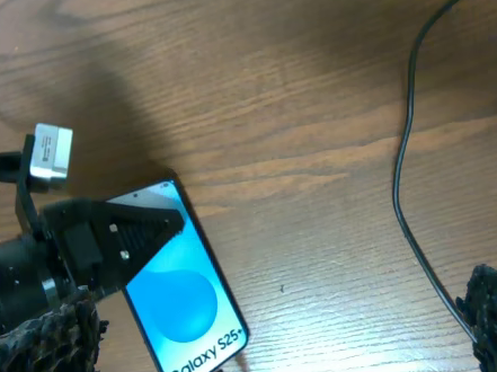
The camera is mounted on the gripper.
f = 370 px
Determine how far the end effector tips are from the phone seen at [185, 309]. Looks like 23.7 cm.
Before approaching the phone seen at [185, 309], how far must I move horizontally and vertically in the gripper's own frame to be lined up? The gripper should go 7.1 cm left and 15.7 cm down.
